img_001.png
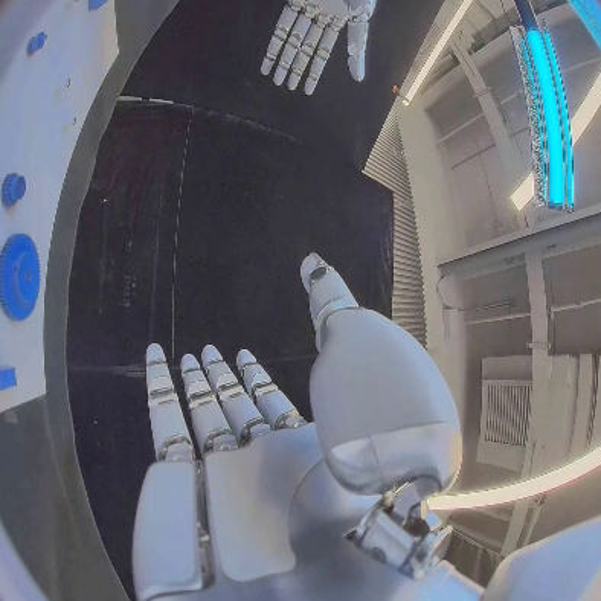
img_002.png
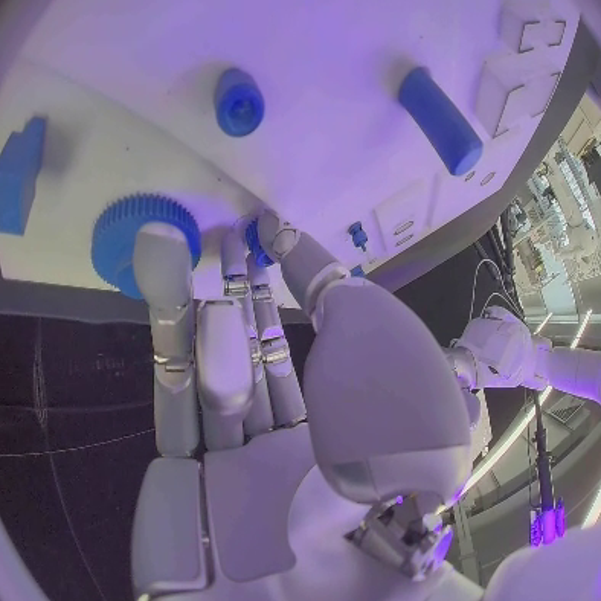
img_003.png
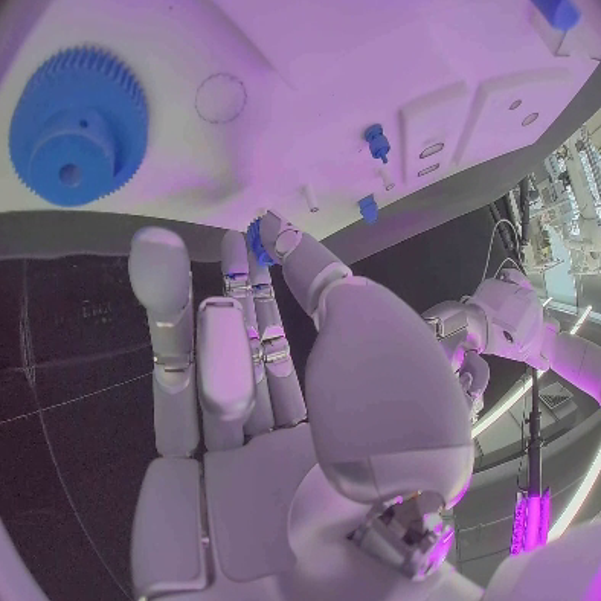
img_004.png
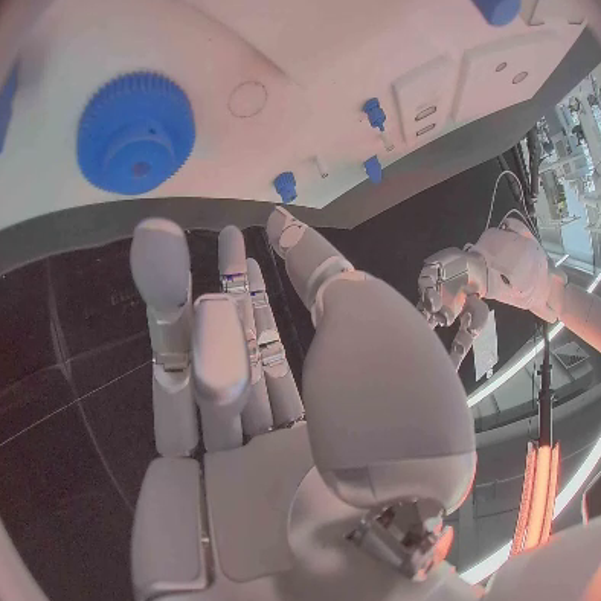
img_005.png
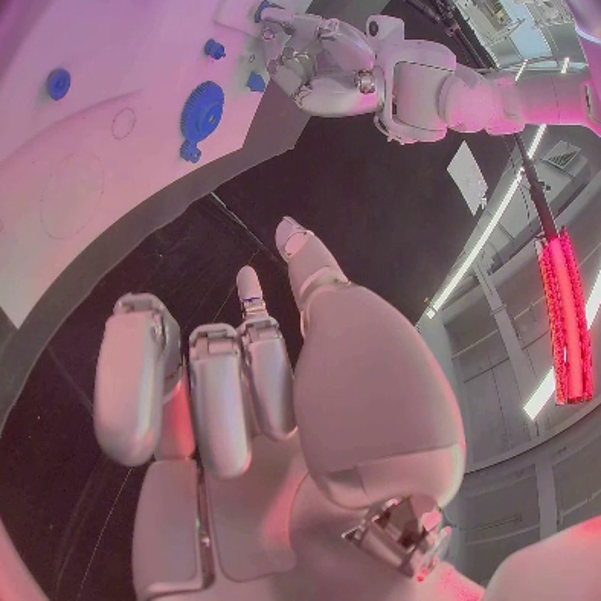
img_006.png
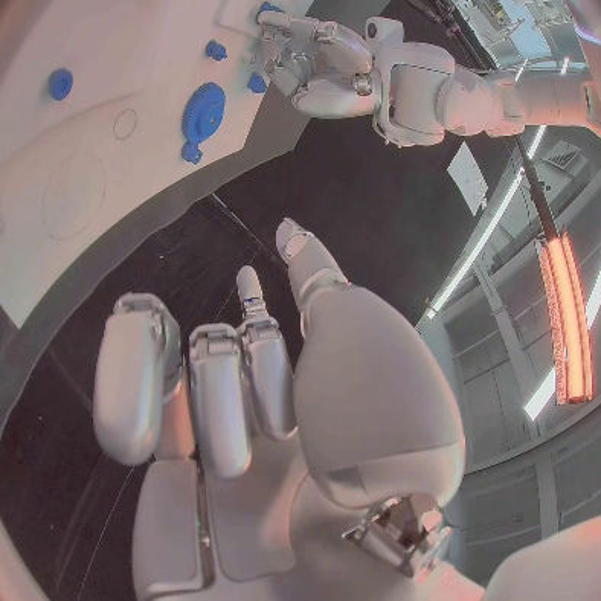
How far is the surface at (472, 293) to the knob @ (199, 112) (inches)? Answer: approximately 133.0 in
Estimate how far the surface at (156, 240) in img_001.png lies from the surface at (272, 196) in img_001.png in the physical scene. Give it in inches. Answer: approximately 18.9 in
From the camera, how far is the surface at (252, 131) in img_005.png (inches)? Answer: approximately 14.1 in
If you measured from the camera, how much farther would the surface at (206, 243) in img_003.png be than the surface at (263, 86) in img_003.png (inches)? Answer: approximately 5.1 in
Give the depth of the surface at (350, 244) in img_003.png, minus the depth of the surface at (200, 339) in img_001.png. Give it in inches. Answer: -10.8 in
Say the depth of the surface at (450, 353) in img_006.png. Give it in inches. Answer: approximately 95.8 in
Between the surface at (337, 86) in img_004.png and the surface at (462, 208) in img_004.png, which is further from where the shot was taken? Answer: the surface at (462, 208) in img_004.png
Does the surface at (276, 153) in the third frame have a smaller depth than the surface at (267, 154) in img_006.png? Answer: yes
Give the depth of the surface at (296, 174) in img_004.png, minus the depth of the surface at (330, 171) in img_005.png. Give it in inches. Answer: -27.5 in
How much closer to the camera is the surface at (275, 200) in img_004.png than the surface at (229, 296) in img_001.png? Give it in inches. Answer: 20.3 in
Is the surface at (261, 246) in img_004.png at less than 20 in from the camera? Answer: no
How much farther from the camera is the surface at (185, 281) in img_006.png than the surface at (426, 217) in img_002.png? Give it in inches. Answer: 18.6 in
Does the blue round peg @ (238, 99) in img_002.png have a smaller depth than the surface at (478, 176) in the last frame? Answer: yes
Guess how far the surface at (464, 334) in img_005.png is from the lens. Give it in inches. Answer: approximately 94.7 in
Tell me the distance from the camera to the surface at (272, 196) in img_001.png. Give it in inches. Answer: approximately 32.4 in
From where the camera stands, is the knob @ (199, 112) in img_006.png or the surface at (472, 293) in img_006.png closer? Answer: the knob @ (199, 112) in img_006.png
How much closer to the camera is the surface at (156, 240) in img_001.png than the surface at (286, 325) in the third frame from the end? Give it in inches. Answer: 9.5 in
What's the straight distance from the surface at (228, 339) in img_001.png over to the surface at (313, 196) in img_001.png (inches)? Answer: approximately 24.8 in
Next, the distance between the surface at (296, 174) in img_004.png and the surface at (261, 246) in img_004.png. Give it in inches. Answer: approximately 25.3 in
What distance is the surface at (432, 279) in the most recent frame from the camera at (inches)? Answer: approximately 42.4 in
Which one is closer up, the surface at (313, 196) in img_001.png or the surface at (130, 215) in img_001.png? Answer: the surface at (130, 215) in img_001.png
